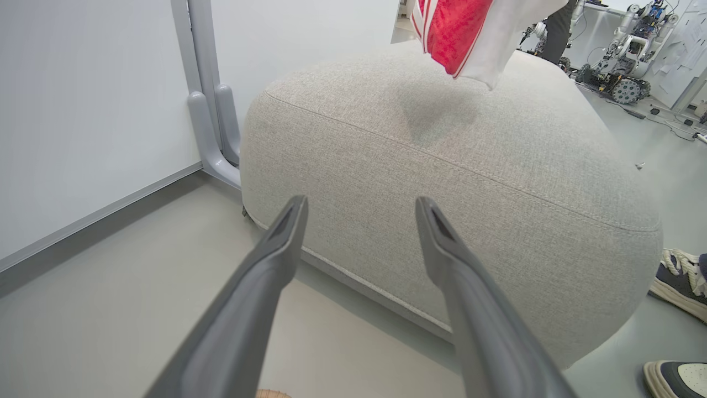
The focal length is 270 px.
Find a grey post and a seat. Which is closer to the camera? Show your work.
Grey post: at (210, 110), depth ≈ 58.5 cm
Seat: at (442, 165), depth ≈ 28.5 cm
Compare the depths: 28.5 < 58.5
Answer: seat
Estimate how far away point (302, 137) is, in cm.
33.6
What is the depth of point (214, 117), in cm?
59.8
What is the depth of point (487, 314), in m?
0.060
